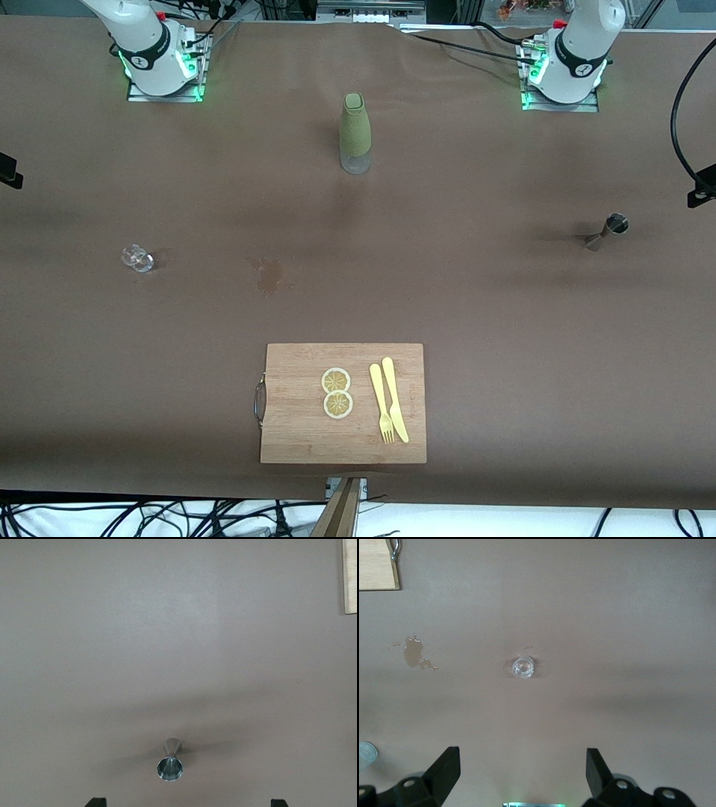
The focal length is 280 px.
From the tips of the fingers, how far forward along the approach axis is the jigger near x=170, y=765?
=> 36.0 cm.
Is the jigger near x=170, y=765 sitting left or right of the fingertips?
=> Left.
